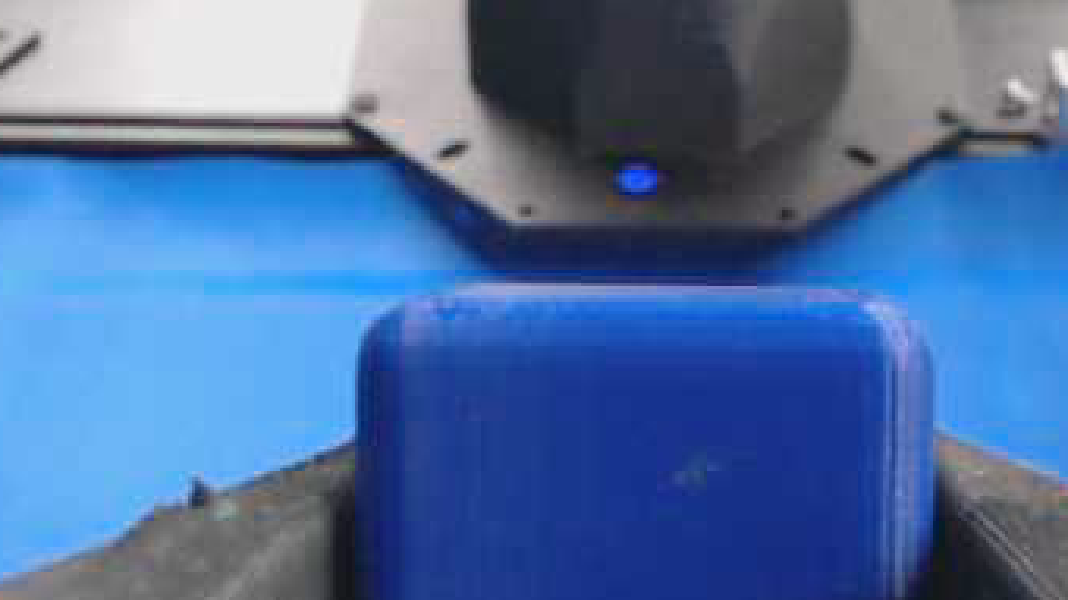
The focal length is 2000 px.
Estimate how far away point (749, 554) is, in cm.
14.3
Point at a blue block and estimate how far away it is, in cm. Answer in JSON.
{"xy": [645, 507], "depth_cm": 14.3}
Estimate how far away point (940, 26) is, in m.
0.669
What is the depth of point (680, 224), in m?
0.593
